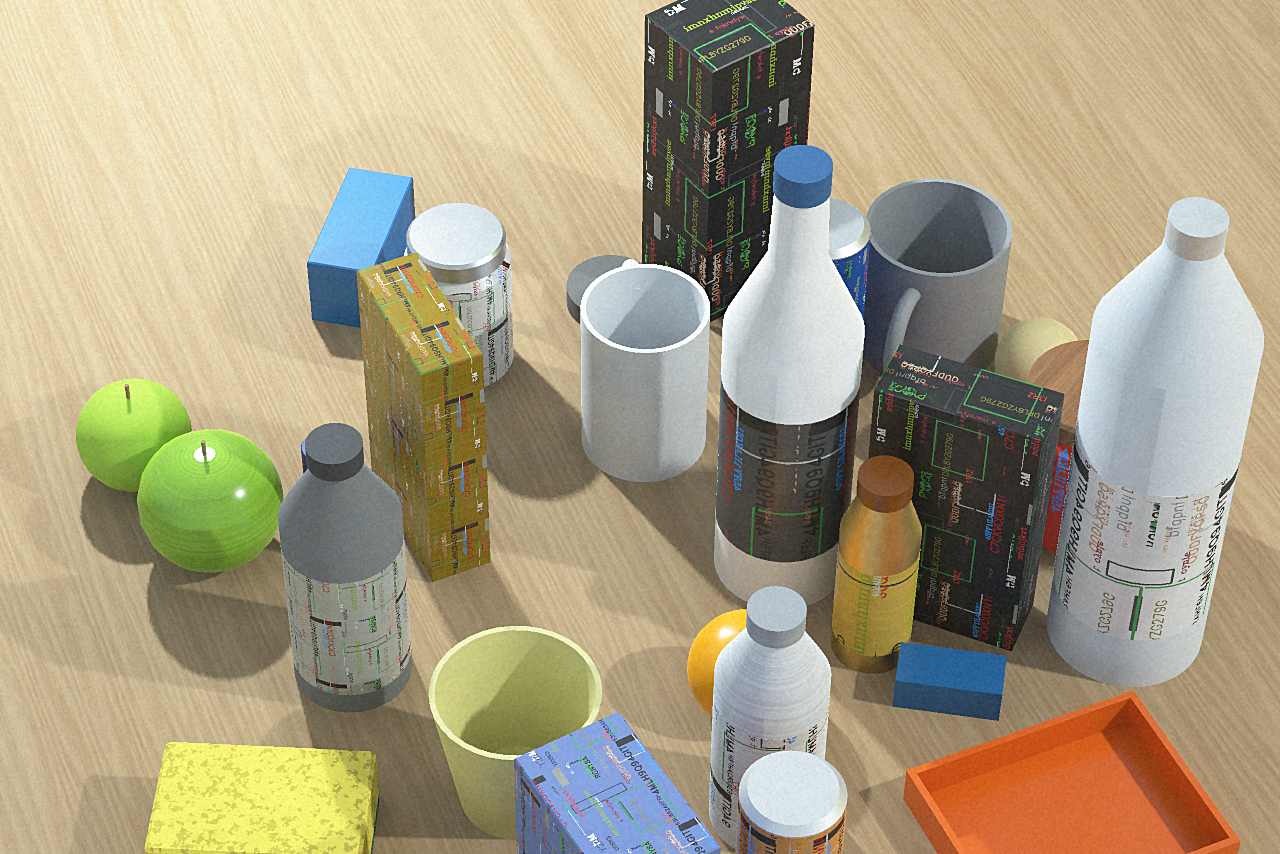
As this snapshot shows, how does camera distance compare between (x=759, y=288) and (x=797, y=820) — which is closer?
(x=797, y=820)

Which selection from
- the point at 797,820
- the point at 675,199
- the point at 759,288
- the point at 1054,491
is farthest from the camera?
the point at 675,199

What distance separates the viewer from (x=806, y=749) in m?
1.607

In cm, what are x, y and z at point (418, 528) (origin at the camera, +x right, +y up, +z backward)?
(-12.6, -5.8, -178.6)

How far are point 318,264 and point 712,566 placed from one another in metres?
0.316

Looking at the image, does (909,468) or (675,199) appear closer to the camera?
(909,468)

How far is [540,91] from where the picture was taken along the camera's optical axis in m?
2.104

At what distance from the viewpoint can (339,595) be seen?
5.441ft

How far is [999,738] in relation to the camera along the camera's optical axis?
168.8 cm

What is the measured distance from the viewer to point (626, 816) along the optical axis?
1.485m

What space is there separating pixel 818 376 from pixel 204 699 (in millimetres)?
388

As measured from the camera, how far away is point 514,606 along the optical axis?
1.784 meters

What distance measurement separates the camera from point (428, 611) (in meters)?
1.780

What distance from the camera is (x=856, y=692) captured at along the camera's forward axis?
1741 mm

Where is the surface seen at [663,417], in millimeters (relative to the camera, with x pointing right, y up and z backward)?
(14, 6, -1816)

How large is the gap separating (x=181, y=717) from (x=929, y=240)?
55.4 centimetres

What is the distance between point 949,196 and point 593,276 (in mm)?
227

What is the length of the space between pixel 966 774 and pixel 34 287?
2.225ft

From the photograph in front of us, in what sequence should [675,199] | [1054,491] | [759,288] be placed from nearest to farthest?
[759,288] → [1054,491] → [675,199]

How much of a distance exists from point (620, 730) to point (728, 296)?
0.484 meters

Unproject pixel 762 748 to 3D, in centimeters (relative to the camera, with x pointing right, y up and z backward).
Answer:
(6.2, -16.4, -159.7)

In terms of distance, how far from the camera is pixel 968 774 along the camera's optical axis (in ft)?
5.553
